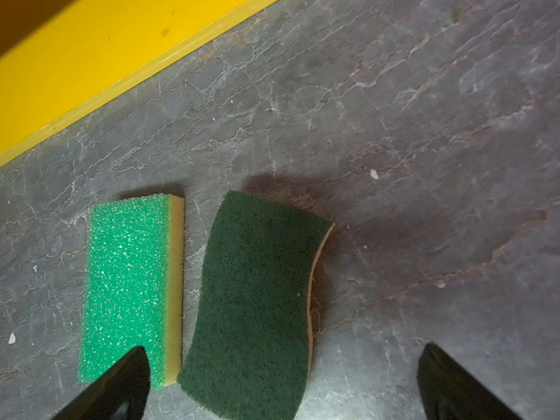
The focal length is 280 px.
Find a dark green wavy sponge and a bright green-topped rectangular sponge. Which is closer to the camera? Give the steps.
Dark green wavy sponge: at (244, 371), depth ≈ 14.4 cm
Bright green-topped rectangular sponge: at (134, 254), depth ≈ 18.7 cm
Comparison: 14.4 < 18.7
Closer to the camera: dark green wavy sponge
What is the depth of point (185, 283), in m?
0.194
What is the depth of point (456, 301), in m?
0.140
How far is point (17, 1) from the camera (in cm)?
30.4
